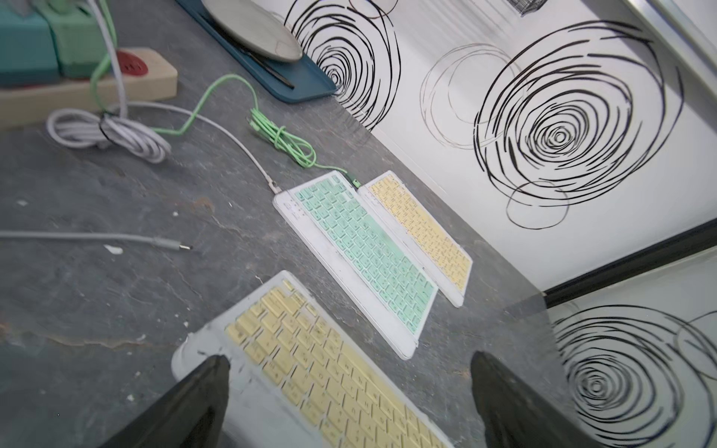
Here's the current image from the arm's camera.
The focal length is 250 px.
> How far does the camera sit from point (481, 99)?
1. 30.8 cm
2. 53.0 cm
2
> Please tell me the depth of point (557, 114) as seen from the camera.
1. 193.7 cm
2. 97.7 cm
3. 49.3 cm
3
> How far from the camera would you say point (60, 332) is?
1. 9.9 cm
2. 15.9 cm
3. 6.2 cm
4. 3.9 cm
2
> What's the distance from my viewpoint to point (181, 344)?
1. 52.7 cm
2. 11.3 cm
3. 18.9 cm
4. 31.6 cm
3
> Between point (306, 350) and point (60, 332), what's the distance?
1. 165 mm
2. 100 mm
1
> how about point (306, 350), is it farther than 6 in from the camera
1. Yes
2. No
1
